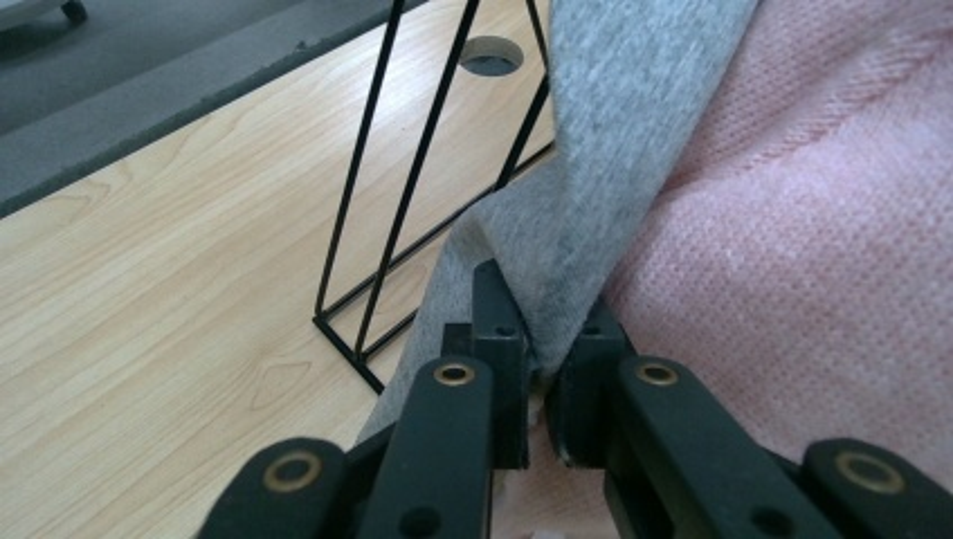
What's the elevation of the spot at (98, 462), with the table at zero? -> Its height is 0 mm.
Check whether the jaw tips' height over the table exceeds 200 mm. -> Nope.
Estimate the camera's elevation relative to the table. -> The camera is at 216 mm.
